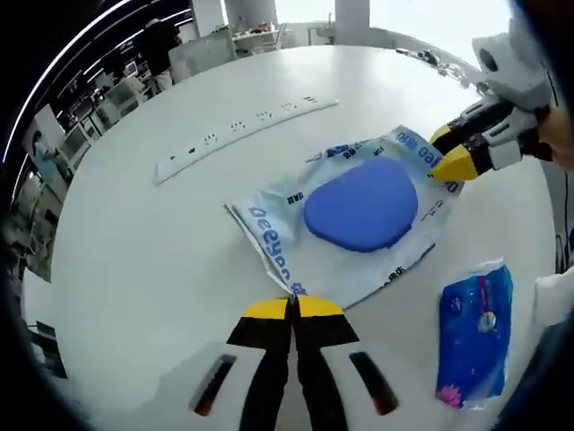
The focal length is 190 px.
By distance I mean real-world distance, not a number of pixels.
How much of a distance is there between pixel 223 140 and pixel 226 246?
150 mm

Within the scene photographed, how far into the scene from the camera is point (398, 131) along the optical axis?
175 millimetres

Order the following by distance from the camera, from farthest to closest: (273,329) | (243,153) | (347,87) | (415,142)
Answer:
(347,87)
(243,153)
(415,142)
(273,329)

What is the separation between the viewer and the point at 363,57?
0.493m

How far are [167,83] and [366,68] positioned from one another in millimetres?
2288

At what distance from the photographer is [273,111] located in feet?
0.839

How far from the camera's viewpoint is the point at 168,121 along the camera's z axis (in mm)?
296

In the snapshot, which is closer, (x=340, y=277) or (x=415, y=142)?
(x=340, y=277)

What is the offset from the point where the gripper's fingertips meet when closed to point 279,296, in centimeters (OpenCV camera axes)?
(-0.7, 0.8, 0.1)

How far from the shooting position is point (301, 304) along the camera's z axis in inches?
3.51

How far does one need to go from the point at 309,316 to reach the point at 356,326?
57 millimetres

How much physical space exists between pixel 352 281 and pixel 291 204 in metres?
0.075

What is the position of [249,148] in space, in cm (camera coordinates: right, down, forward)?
(-5.2, -7.7, 21.1)

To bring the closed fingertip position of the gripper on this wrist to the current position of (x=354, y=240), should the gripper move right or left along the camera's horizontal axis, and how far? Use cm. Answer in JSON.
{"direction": "right", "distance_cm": 4.6}

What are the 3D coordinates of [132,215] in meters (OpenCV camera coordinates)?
(-0.204, 0.003, 0.175)

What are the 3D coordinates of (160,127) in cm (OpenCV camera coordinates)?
(-27.4, -17.6, 28.8)

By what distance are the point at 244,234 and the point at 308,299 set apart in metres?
0.080

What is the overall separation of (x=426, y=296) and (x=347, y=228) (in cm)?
8.9

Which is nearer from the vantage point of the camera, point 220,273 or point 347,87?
point 220,273

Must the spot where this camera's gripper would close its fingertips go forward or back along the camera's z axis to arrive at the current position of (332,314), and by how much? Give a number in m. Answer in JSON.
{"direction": "back", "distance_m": 0.045}

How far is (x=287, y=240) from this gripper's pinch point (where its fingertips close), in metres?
0.034

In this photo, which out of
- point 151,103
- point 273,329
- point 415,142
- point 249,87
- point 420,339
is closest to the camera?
point 273,329

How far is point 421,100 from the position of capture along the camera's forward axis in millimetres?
291

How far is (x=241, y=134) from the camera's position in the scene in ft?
0.751

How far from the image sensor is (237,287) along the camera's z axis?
0.428 ft

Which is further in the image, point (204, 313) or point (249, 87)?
point (249, 87)

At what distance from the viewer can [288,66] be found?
0.404 metres
